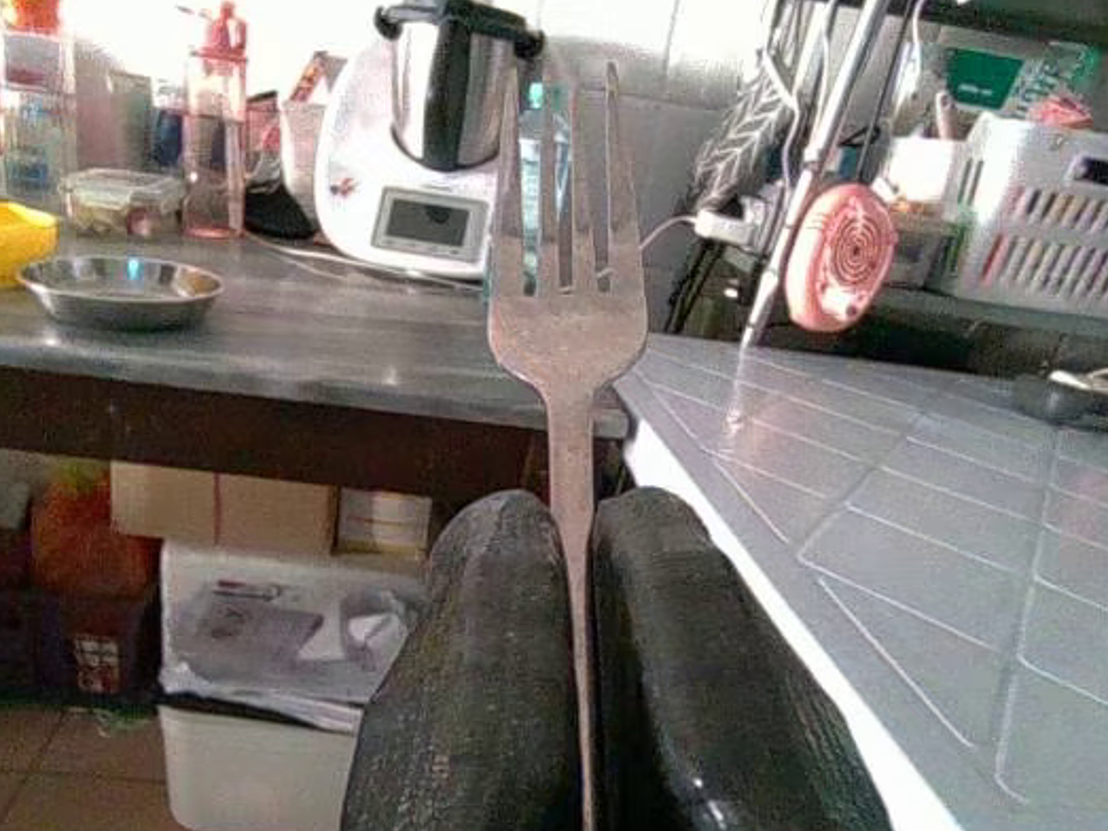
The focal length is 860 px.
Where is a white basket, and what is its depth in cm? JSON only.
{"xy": [1056, 208], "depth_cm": 91.9}
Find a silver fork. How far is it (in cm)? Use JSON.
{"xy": [570, 336], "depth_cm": 12.4}
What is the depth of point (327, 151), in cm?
101.1
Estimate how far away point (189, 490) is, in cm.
115.7
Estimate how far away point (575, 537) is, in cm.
10.2
